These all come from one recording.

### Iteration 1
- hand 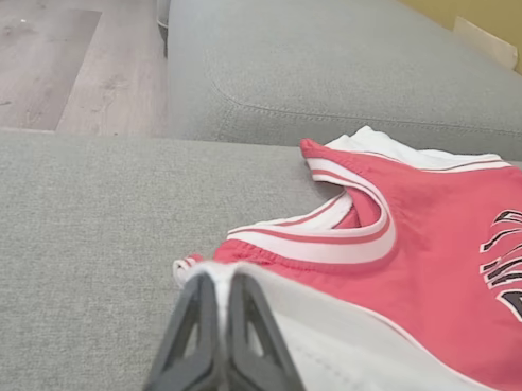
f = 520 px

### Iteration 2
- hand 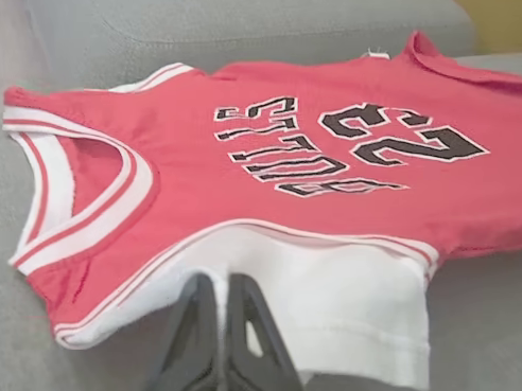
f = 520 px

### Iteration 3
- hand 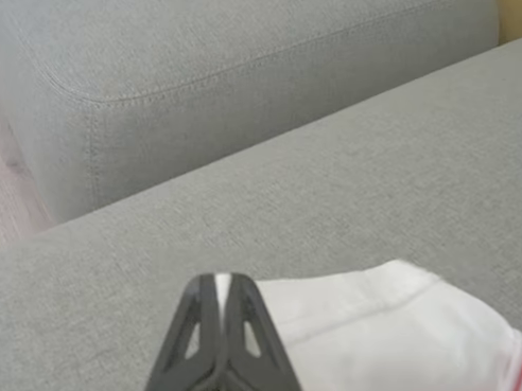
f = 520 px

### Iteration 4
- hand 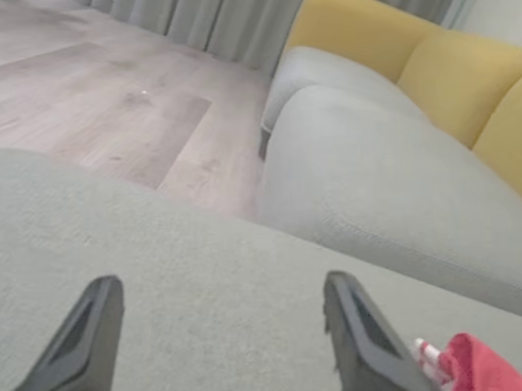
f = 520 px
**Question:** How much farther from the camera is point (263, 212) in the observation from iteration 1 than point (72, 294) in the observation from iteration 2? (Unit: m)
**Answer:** 0.111 metres.

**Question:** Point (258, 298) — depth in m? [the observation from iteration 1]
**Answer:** 0.095 metres.

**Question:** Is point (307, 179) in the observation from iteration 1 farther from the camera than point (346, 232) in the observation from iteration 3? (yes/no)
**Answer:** Yes.

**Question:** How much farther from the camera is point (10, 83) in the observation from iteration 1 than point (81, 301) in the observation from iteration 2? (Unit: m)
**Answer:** 1.214 metres.

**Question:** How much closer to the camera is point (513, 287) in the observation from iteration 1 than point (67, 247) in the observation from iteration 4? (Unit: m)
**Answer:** 0.091 metres.

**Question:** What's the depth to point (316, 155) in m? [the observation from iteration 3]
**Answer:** 0.356 metres.

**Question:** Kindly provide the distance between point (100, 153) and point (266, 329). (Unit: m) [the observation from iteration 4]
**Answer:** 1.246 metres.

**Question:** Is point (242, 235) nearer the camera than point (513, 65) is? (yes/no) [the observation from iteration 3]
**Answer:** Yes.

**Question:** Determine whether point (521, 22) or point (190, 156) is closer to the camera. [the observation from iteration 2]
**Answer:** Point (190, 156).

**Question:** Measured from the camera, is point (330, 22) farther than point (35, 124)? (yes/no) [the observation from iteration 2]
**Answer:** Yes.

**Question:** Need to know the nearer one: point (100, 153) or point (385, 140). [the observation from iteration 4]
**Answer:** Point (385, 140).

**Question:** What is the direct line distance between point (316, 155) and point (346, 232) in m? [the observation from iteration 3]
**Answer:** 0.083 metres.

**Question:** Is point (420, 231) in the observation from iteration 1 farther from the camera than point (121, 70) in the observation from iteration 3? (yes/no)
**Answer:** No.

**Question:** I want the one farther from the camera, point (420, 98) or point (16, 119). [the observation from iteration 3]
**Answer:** Point (16, 119).

